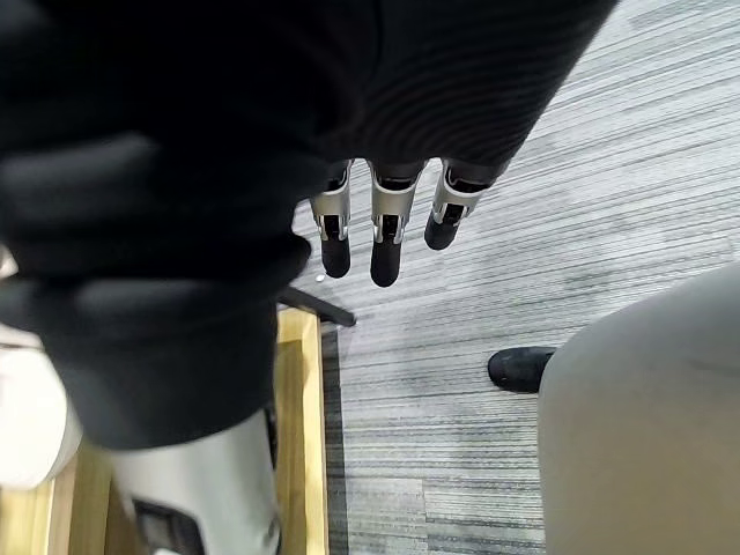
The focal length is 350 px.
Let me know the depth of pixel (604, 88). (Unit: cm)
57.8 centimeters

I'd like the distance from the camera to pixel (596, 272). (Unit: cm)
52.2 centimeters

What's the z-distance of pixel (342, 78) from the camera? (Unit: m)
0.053 meters

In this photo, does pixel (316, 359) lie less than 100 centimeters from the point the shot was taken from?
Yes

